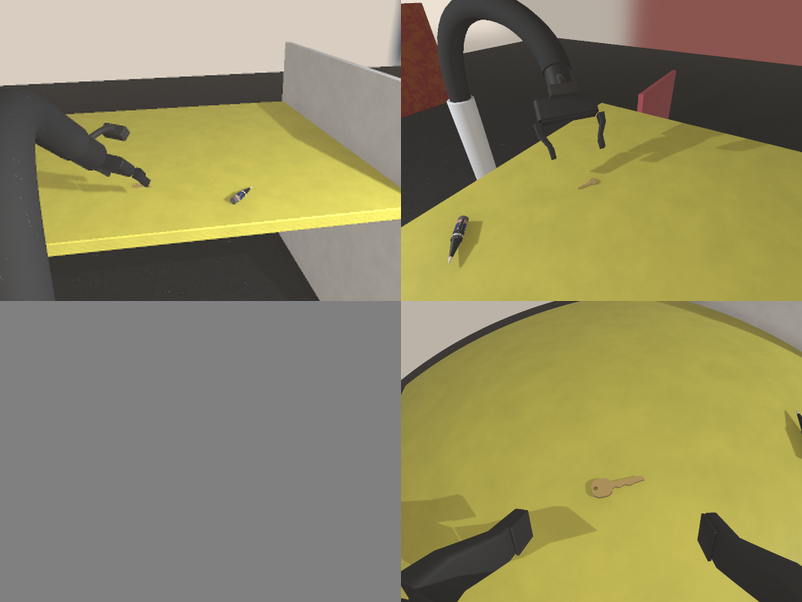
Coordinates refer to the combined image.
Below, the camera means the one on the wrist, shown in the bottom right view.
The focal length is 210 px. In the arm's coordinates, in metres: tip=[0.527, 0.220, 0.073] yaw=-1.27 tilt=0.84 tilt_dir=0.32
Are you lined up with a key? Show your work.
Key: at (609, 485)
Spot straight below the gripper: (618, 546)
Error right in the picture ≈ -0.009 m
Error up in the picture ≈ 0.052 m
Picture right, in the arm's axes = (cos(yaw), sin(yaw)) = (cos(-1.27), sin(-1.27)) = (0.296, -0.955)
Picture up, in the arm's axes = (-sin(yaw), cos(yaw)) = (0.955, 0.296)
Move = error right · picture right + error up · picture up = -0.009 · (0.296, -0.955) + 0.052 · (0.955, 0.296) = (0.047, 0.024) m
Target = tip + move = (0.527, 0.220) + (0.047, 0.024) = (0.574, 0.244) m
Distance to move = √(0.047² + 0.024²) = 0.053 m
Lined up (within 0.02 m)? 0.053 ≥ 0.02, so no
